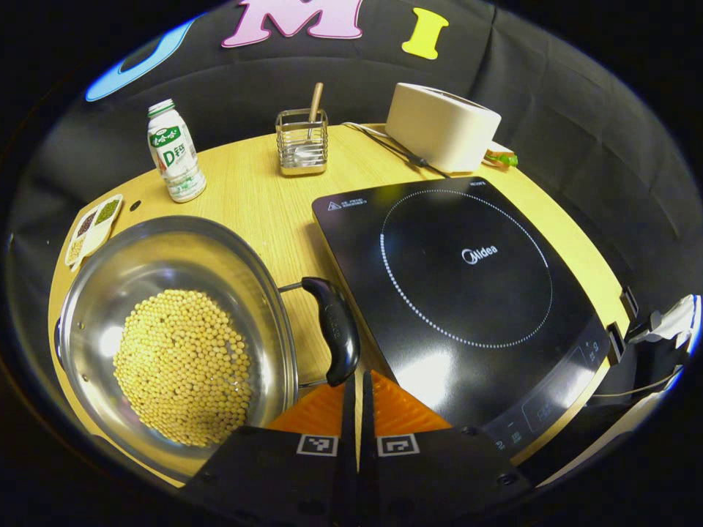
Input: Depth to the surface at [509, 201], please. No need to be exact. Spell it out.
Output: twenty-six centimetres
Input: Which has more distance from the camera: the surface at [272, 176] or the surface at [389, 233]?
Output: the surface at [272, 176]
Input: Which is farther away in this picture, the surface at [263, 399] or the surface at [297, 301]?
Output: the surface at [297, 301]
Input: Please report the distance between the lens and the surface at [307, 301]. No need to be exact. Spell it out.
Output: twenty-two centimetres
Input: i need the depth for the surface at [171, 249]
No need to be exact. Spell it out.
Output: eighteen centimetres
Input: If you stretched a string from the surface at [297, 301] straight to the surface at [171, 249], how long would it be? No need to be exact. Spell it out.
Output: fourteen centimetres
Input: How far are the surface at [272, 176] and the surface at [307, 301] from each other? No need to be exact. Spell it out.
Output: twenty-five centimetres
